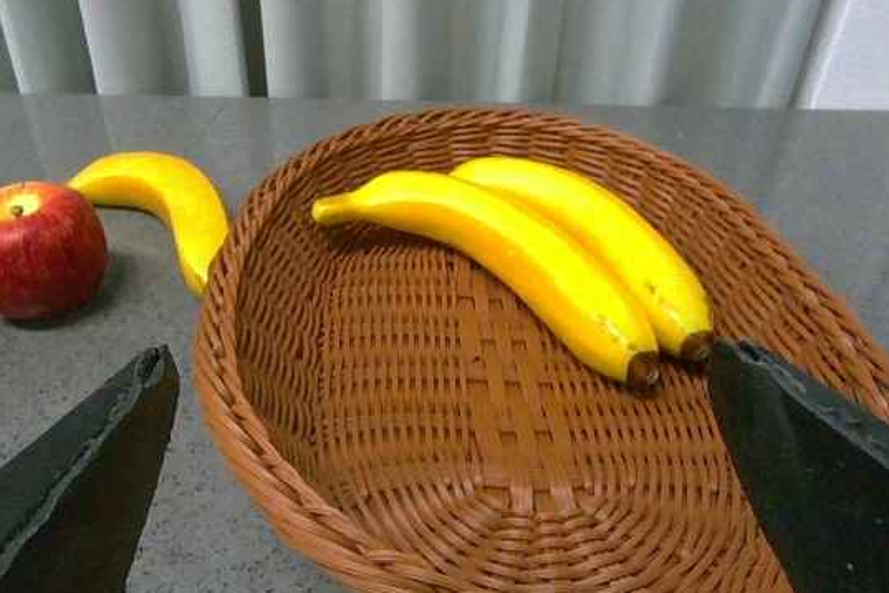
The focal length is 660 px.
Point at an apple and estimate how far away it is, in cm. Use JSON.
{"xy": [28, 241], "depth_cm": 32.3}
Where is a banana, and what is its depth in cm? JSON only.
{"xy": [532, 257], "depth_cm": 32.8}
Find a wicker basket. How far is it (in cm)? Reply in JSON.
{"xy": [411, 428], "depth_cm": 27.5}
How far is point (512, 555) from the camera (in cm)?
22.7
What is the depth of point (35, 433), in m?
0.288
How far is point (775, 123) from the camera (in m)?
0.594
